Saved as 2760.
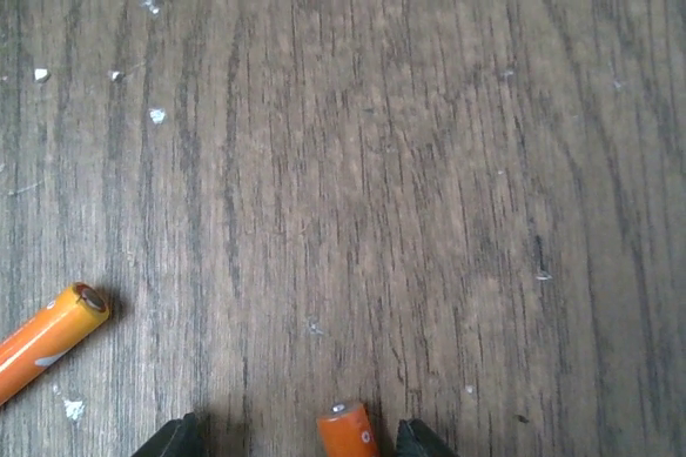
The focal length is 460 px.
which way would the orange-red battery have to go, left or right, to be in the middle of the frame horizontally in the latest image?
right
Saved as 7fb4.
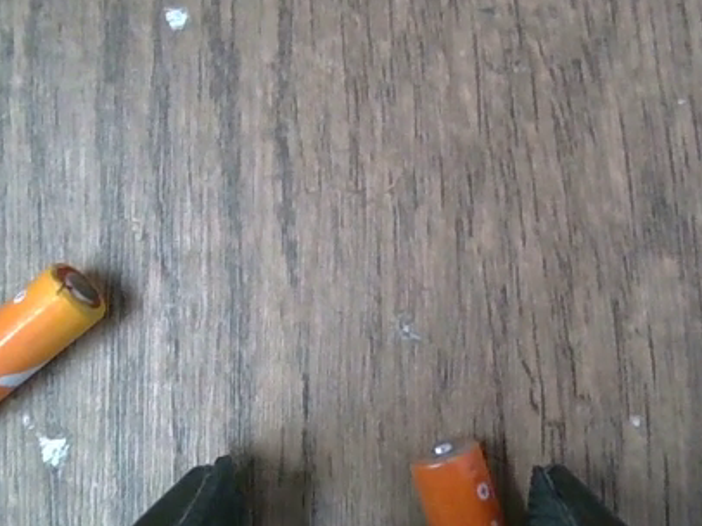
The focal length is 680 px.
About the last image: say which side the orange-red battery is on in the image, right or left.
left
